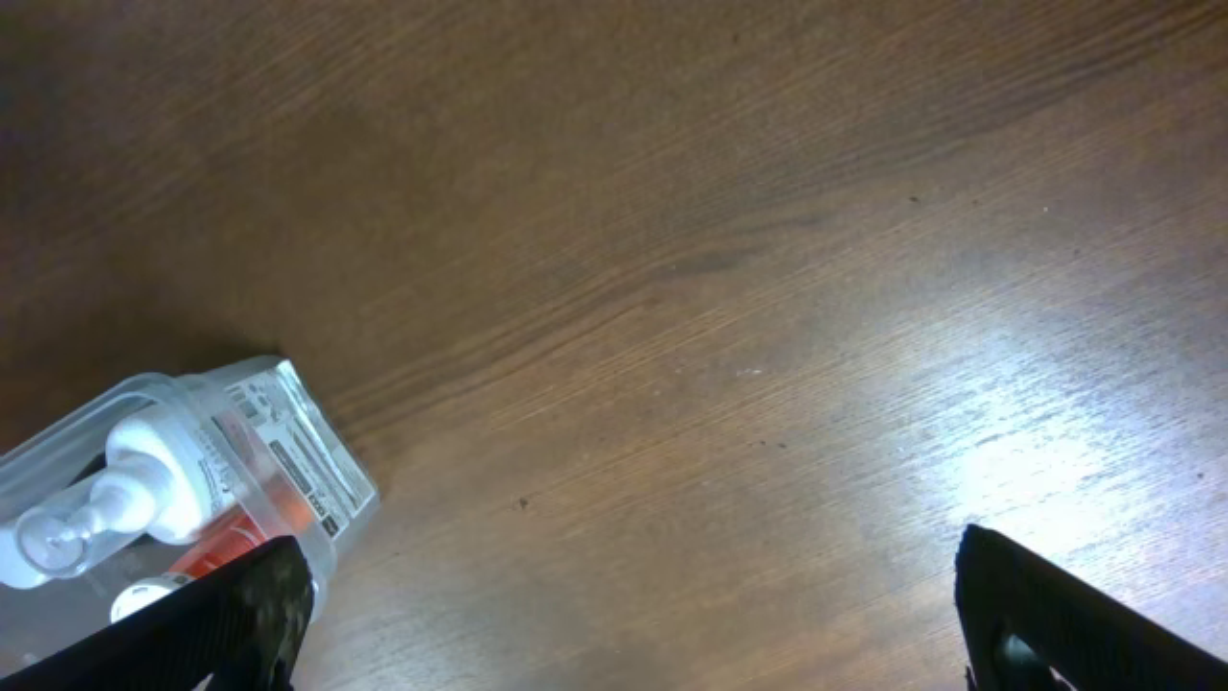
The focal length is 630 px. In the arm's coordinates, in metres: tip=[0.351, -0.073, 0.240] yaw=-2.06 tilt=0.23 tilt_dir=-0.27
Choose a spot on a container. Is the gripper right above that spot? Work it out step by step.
Container: pixel (227, 423)
Going straight down, the gripper lands at: (635, 316)
Error right in the image: about -0.183 m
Error up in the image: about -0.040 m
Image right, in the arm's axes = (cos(yaw), sin(yaw)) = (cos(-2.06), sin(-2.06)) = (-0.470, -0.883)
Image up, in the arm's axes = (-sin(yaw), cos(yaw)) = (0.883, -0.470)
Move = error right * image right + error up * image up = -0.183 * (-0.470, -0.883) + (-0.040) * (0.883, -0.470) = (0.051, 0.180) m
Goal = tip + move = (0.351, -0.073) + (0.051, 0.180) = (0.402, 0.107) m
Distance to move = sqrt(0.051^2 + 0.180^2) = 0.187 m
Lined up (within 0.02 m)? 0.187 >= 0.02, so no
